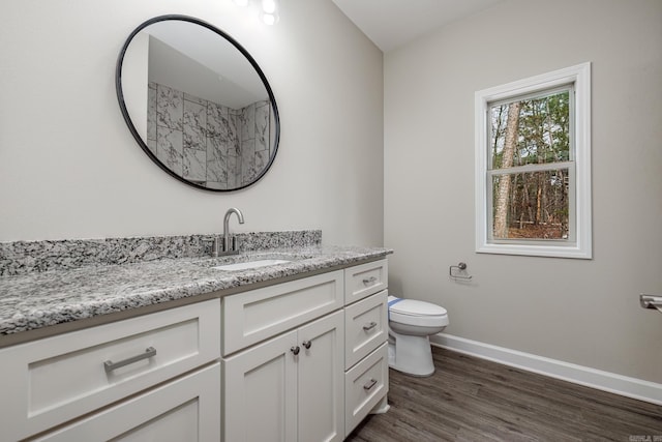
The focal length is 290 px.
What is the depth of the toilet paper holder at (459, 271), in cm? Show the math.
Endpoints: (448, 275), (472, 275)
Actual size ~ 19.0 cm
Apparent size = 472 - 448 = 24 px
Distance from the camera = focal length * actual size / apparent size = 290 * 19.0 / 24 = 229.6 cm
